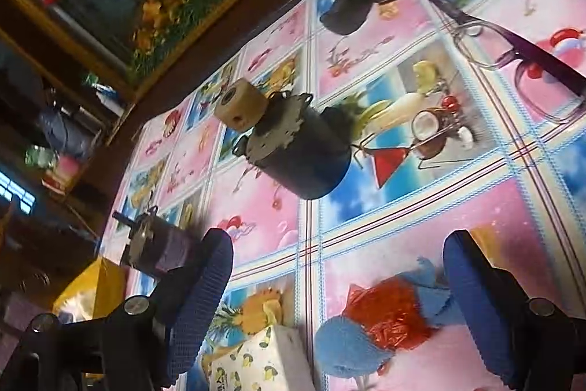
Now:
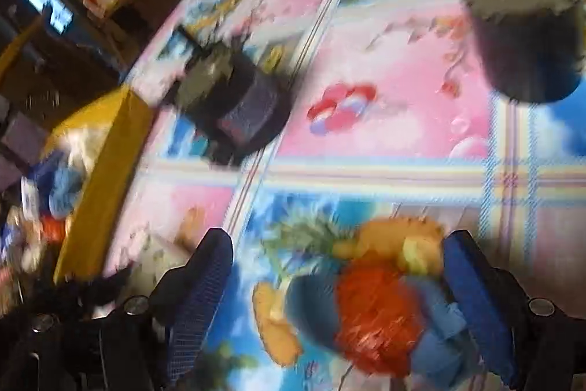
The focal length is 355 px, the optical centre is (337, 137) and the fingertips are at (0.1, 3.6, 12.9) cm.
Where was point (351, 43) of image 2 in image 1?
[227, 189]
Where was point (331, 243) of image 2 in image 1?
[231, 318]
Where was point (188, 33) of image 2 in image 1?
[134, 204]
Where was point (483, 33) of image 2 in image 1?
[278, 165]
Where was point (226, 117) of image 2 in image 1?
[159, 262]
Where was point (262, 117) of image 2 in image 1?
[182, 257]
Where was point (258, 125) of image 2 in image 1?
[181, 263]
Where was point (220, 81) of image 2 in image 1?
[147, 242]
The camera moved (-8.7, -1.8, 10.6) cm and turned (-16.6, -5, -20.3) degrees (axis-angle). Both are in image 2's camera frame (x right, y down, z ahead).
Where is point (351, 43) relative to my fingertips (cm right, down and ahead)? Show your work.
In image 1: (227, 189)
Lens distortion: too large to triangulate
Estimated depth ≈ 25.0 cm
Right of the camera ≈ 1.0 cm
Down from the camera ≈ -6.8 cm
Offset = (right, down, depth) − fingertips = (1.0, -6.8, 25.0) − (0.1, 3.6, 12.9) = (0.9, -10.4, 12.1) cm
Between the fingers? no
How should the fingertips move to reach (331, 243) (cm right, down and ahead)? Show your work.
In image 1: (231, 318)
Lens distortion: too large to triangulate
Estimated depth ≈ 16.5 cm
Right of the camera ≈ -0.3 cm
Down from the camera ≈ 5.1 cm
Offset = (right, down, depth) − fingertips = (-0.3, 5.1, 16.5) − (0.1, 3.6, 12.9) = (-0.4, 1.5, 3.6) cm
Between the fingers? no
